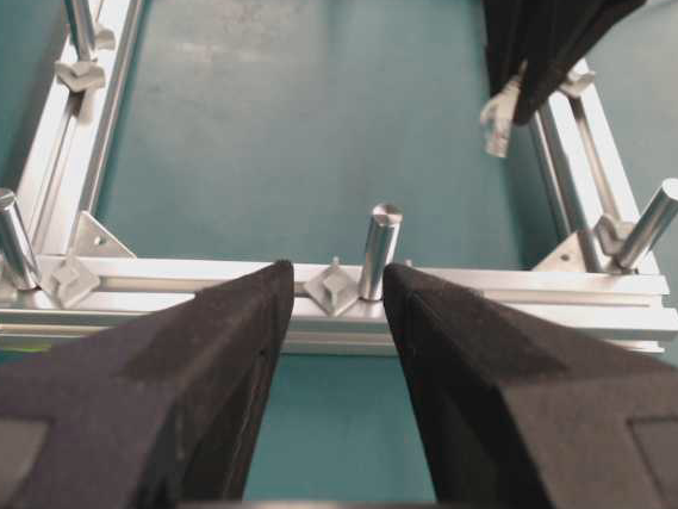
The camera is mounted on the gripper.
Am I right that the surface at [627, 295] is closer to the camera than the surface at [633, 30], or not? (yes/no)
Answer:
yes
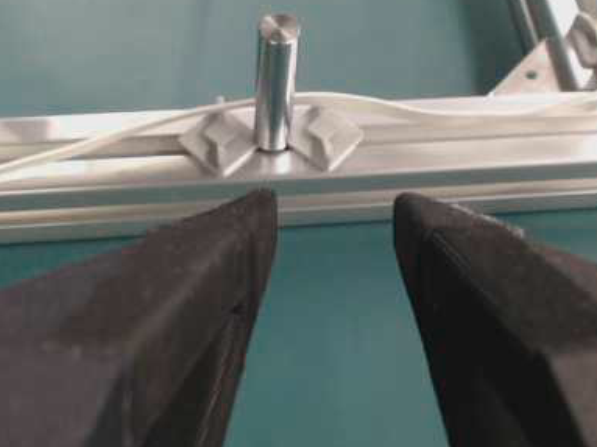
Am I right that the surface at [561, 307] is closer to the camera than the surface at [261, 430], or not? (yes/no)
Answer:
yes
